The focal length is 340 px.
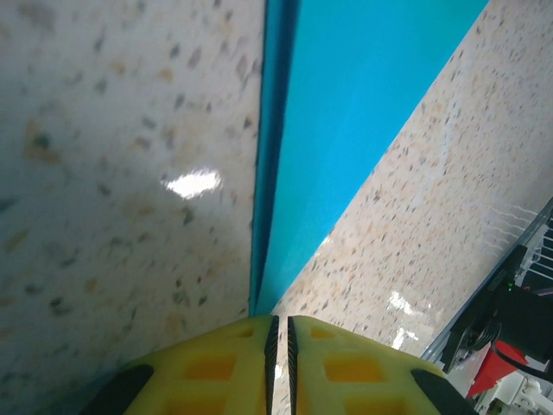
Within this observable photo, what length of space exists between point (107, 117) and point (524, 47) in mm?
187

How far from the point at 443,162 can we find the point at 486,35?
0.048 metres

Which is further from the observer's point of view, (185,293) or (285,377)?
(285,377)

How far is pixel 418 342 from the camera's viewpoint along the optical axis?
23.8 centimetres

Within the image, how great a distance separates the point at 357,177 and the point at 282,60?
4.4cm

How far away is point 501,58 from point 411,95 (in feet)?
0.246

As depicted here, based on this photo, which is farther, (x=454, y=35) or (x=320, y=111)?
(x=454, y=35)

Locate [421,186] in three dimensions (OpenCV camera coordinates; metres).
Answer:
(0.057, -0.008, 0.132)

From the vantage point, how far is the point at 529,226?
0.436 m

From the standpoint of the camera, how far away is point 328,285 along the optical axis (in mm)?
110

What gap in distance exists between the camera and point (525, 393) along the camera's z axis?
1.124 meters

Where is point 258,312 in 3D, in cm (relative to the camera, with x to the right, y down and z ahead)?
(-0.5, 2.7, 8.7)

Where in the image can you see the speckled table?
[113, 173]

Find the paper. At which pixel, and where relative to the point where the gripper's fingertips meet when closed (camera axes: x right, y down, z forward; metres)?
(346,130), offset (0.016, -0.053, -0.009)

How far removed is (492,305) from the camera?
35.0 centimetres

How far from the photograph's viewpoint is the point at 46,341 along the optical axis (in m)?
0.052

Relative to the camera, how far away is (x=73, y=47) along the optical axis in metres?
0.040

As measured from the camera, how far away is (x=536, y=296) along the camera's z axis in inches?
13.70

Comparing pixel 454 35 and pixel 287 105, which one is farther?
pixel 454 35
